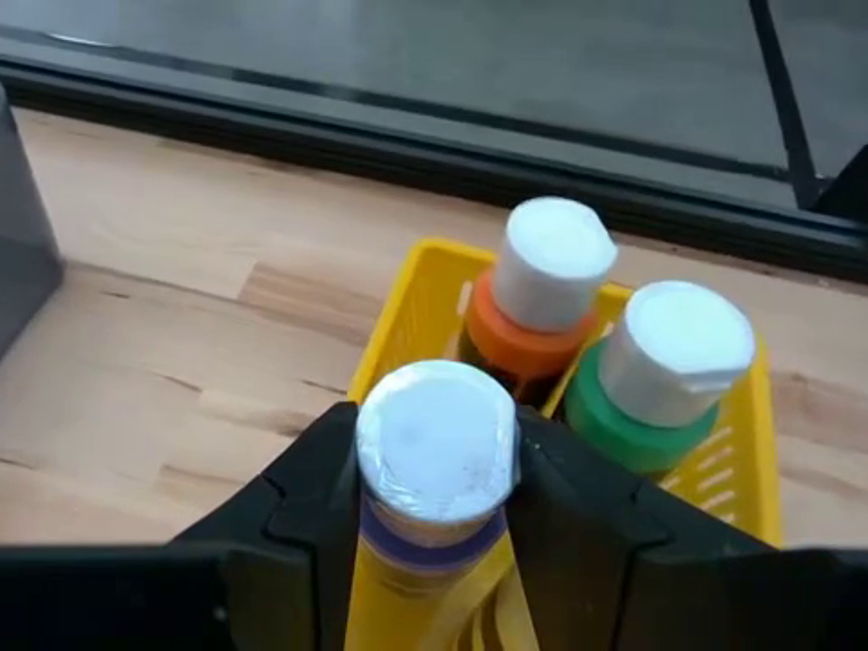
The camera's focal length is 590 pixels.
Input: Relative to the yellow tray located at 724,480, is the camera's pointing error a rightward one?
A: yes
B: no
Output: B: no
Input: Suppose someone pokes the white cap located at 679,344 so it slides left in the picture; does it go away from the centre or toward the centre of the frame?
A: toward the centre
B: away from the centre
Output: A: toward the centre
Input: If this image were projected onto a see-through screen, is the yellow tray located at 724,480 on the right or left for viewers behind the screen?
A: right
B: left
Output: B: left
